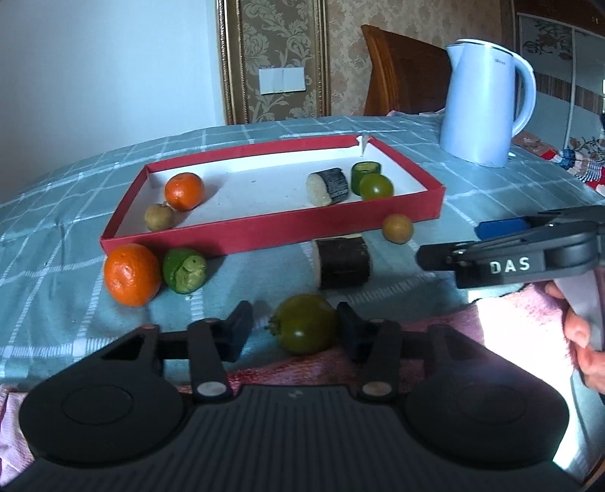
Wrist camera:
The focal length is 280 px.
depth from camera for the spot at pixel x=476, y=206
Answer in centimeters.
28.3 cm

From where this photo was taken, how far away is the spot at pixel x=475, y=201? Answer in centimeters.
29.2 cm

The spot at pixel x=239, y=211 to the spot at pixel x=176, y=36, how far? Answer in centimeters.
79.1 cm

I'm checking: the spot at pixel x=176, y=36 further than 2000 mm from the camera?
No

